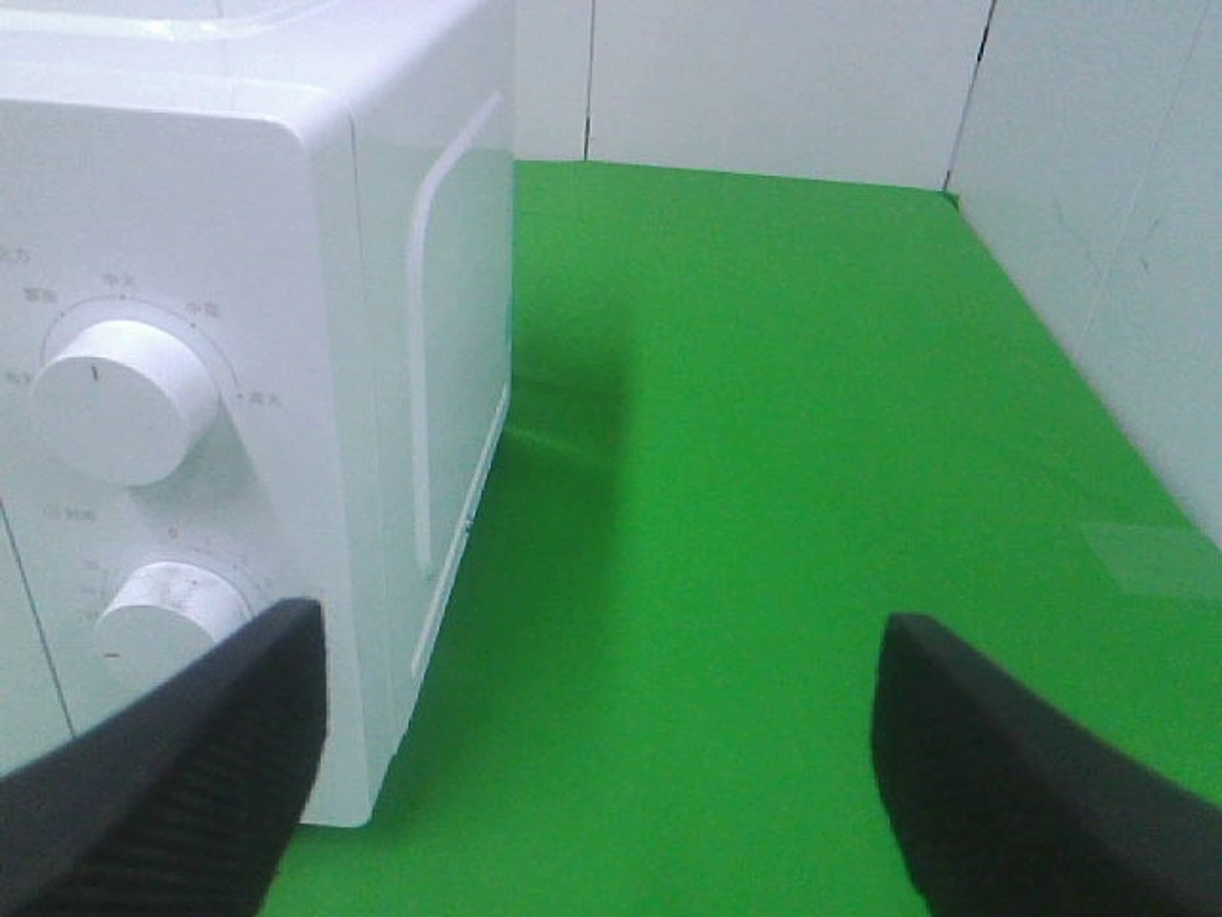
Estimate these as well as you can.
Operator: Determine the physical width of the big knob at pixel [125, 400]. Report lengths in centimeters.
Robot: 3.9
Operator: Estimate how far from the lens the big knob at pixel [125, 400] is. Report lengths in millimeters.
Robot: 220
